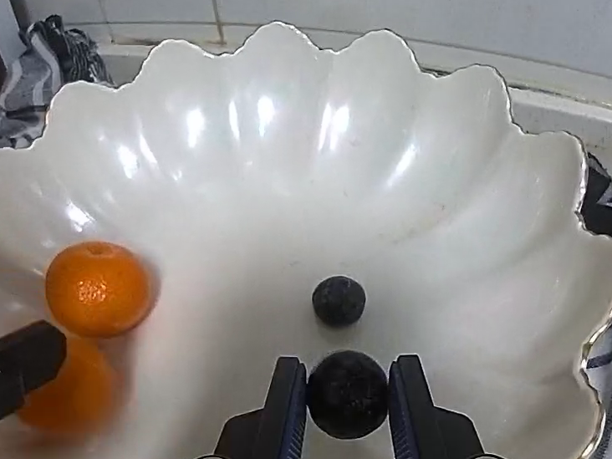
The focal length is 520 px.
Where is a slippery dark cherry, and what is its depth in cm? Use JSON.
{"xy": [345, 390], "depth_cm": 11.0}
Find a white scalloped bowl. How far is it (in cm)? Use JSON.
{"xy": [280, 165], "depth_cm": 27.2}
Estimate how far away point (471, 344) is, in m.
0.195
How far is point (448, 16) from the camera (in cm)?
25.8
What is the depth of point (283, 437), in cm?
8.6
